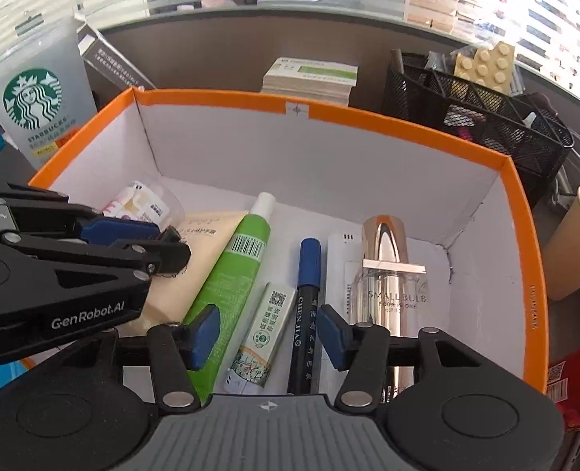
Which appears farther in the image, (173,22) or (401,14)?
(173,22)

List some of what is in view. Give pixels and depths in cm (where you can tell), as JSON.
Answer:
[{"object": "paper cup", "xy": [578, 246]}, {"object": "clear case", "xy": [387, 278]}, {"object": "orange-rimmed white box", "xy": [399, 120]}, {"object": "black mesh organiser", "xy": [477, 112]}, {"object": "small white tube", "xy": [266, 335], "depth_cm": 18.2}, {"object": "blue marker", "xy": [308, 294], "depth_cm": 19.5}]

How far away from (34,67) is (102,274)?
0.275m

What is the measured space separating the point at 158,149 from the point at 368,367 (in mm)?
255

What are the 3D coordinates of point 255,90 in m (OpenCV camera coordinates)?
(-0.040, -0.182, 0.349)

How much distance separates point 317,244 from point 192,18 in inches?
11.97

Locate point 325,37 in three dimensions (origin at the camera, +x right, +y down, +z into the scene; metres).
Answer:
(0.043, -0.215, 0.278)

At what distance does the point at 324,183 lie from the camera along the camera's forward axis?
0.222 metres

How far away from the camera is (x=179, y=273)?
17.8cm

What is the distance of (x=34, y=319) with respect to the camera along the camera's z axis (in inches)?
2.30

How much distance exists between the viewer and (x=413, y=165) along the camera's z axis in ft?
0.604

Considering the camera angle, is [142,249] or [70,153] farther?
[70,153]

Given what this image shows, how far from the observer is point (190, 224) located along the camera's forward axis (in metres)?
0.218

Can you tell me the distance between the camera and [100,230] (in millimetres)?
141

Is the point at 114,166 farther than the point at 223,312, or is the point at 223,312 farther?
the point at 114,166

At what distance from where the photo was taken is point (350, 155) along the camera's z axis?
7.70 inches

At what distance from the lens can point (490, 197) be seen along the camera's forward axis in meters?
0.171

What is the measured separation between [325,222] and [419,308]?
117 millimetres
